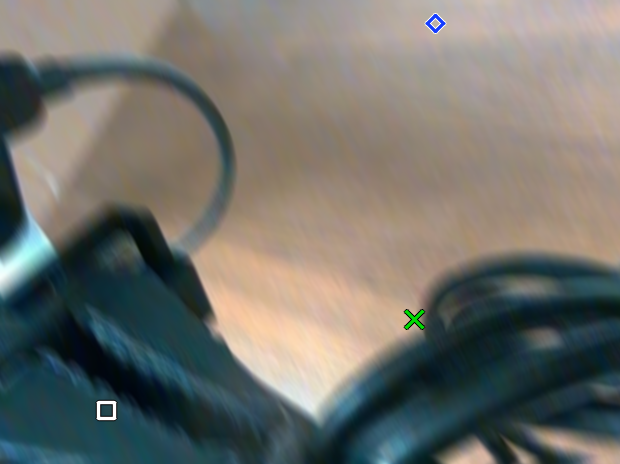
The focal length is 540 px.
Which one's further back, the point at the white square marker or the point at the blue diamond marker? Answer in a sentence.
As for the point at the white square marker and the point at the blue diamond marker, the farther away is the point at the blue diamond marker.

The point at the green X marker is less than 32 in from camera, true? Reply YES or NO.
YES.

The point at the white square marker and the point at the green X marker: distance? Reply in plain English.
Straight-line distance, the point at the white square marker to the point at the green X marker: 13.9 in.

